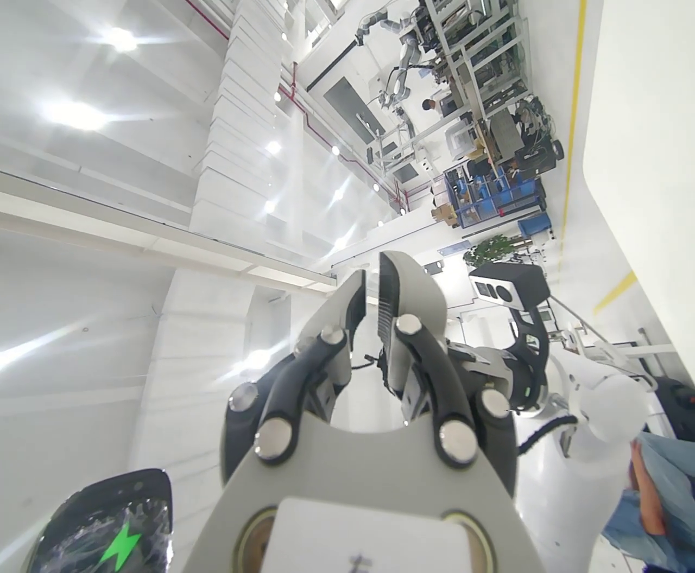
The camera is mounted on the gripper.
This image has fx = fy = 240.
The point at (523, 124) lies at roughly 3.19 m from the camera.
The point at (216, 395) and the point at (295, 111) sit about 6.27 m from each other.
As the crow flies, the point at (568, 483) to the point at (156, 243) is 3.38 m.
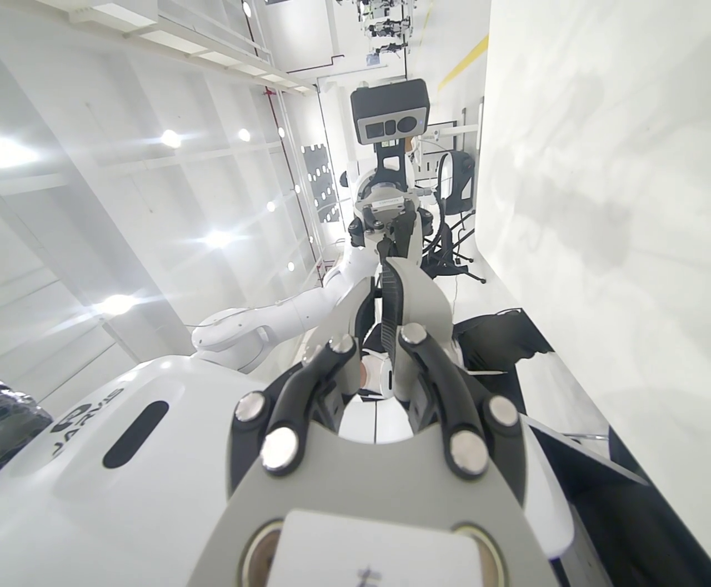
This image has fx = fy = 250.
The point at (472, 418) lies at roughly 0.07 m from the camera.
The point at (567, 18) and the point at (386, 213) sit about 0.30 m from each other.
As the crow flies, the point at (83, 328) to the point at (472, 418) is 3.93 m.
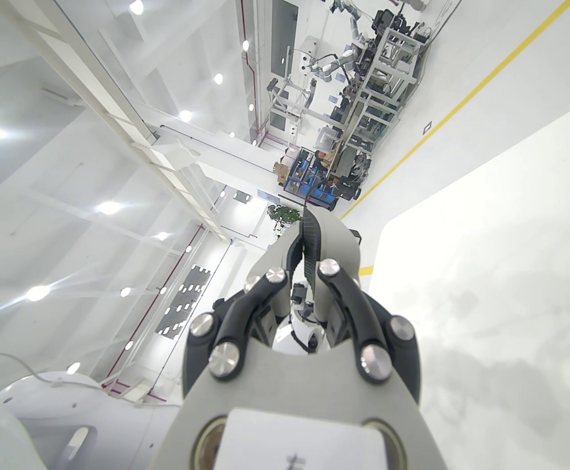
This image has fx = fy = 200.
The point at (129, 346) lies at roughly 6.12 m from the camera.
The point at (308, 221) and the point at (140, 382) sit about 9.36 m from each other.
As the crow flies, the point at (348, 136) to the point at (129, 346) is 8.63 m.
